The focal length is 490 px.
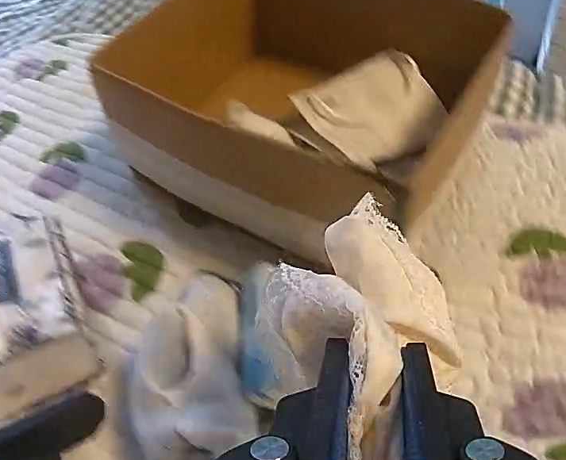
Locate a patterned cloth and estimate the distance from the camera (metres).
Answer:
(18,281), 0.245 metres

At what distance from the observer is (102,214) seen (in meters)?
0.346

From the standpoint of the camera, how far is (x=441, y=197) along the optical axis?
0.943 ft

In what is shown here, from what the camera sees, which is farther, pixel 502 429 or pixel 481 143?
pixel 481 143

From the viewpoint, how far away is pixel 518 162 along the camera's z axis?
1.115ft

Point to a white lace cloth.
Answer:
(376, 297)

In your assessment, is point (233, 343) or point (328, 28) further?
point (328, 28)

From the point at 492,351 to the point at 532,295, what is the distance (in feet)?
0.151

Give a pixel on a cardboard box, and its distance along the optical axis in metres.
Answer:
(247, 162), 0.247 metres

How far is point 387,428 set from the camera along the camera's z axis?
0.342 ft

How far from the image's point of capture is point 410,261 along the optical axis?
0.138m

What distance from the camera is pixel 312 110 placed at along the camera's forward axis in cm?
34.3

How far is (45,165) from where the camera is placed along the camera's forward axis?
385 mm

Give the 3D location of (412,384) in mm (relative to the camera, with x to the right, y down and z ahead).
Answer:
(27, 34, 100)

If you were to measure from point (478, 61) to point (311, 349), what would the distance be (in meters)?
0.282

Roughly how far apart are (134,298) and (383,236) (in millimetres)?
204

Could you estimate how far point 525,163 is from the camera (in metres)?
0.337

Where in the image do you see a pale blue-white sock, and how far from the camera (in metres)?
[186,378], 0.201 metres

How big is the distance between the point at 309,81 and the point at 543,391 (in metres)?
0.304

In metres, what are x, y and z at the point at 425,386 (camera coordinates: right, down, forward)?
(0.030, 0.034, 0.098)

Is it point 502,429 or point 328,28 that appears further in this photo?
point 328,28
